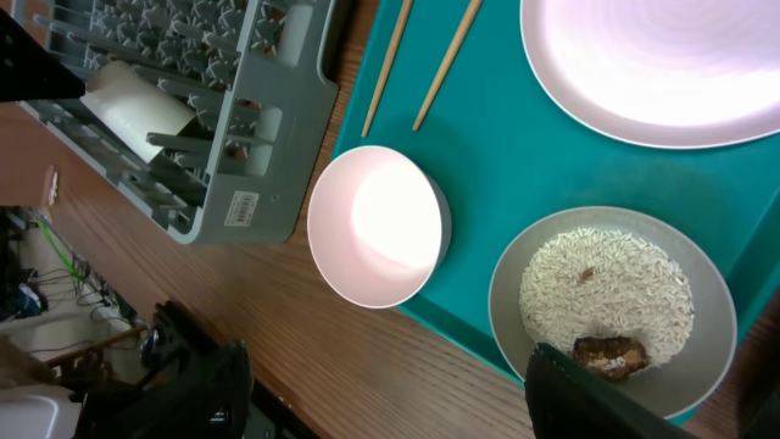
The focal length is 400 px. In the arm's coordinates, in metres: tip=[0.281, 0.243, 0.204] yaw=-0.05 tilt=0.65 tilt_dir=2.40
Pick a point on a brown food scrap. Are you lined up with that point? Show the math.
Brown food scrap: at (613, 357)
Going straight down, the gripper lands at: (537, 260)
Offset right in the image ≈ 0.048 m
Offset up in the image ≈ -0.050 m
Image right, in the arm's axes = (cos(yaw), sin(yaw)) = (cos(-0.05), sin(-0.05)) = (0.999, -0.050)
Image up, in the arm's axes = (-sin(yaw), cos(yaw)) = (0.050, 0.999)
Move = offset right * image right + offset up * image up = 0.048 * (0.999, -0.050) + (-0.050) * (0.050, 0.999) = (0.045, -0.052) m
Target = tip + move = (0.281, 0.243) + (0.045, -0.052) = (0.326, 0.191) m
Length of the move = sqrt(0.045^2 + (-0.052)^2) = 0.069 m
Lined up (within 0.02 m)? 0.069 >= 0.02, so no
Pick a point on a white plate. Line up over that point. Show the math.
White plate: at (656, 68)
Going straight down, the gripper lands at: (537, 260)
Offset right in the image ≈ 0.066 m
Offset up in the image ≈ 0.119 m
Image right, in the arm's axes = (cos(yaw), sin(yaw)) = (cos(-0.05), sin(-0.05)) = (0.999, -0.050)
Image up, in the arm's axes = (-sin(yaw), cos(yaw)) = (0.050, 0.999)
Move = offset right * image right + offset up * image up = 0.066 * (0.999, -0.050) + 0.119 * (0.050, 0.999) = (0.072, 0.116) m
Target = tip + move = (0.281, 0.243) + (0.072, 0.116) = (0.353, 0.359) m
Length of the move = sqrt(0.072^2 + 0.116^2) = 0.137 m
Already lined up (within 0.02 m)? 0.137 >= 0.02, so no
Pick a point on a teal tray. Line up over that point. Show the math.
Teal tray: at (518, 164)
Going straight down, the gripper lands at: (537, 260)
Offset right in the image ≈ -0.015 m
Offset up in the image ≈ 0.067 m
Image right, in the arm's axes = (cos(yaw), sin(yaw)) = (cos(-0.05), sin(-0.05)) = (0.999, -0.050)
Image up, in the arm's axes = (-sin(yaw), cos(yaw)) = (0.050, 0.999)
Move = offset right * image right + offset up * image up = -0.015 * (0.999, -0.050) + 0.067 * (0.050, 0.999) = (-0.012, 0.068) m
Target = tip + move = (0.281, 0.243) + (-0.012, 0.068) = (0.269, 0.311) m
Length of the move = sqrt((-0.012)^2 + 0.068^2) = 0.069 m
Already lined up (within 0.02 m)? 0.069 >= 0.02, so no
